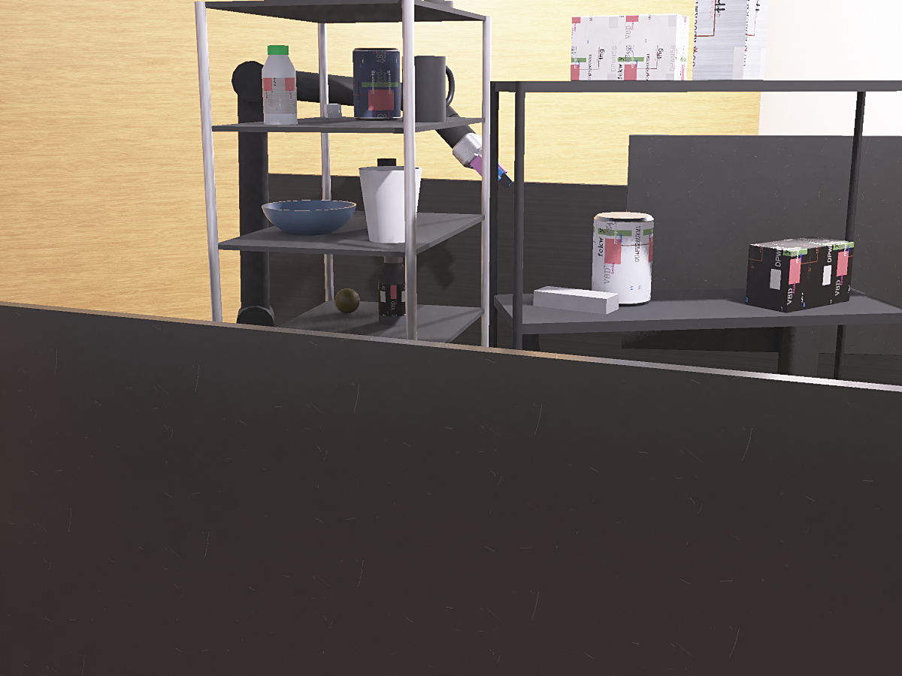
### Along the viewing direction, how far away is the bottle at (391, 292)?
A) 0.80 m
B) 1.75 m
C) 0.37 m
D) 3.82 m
B)

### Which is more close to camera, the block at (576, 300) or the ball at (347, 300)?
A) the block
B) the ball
A)

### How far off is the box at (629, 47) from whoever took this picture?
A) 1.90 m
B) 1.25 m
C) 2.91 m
B)

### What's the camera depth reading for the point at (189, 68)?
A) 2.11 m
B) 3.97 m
B)

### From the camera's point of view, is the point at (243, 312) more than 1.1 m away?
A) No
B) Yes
B)

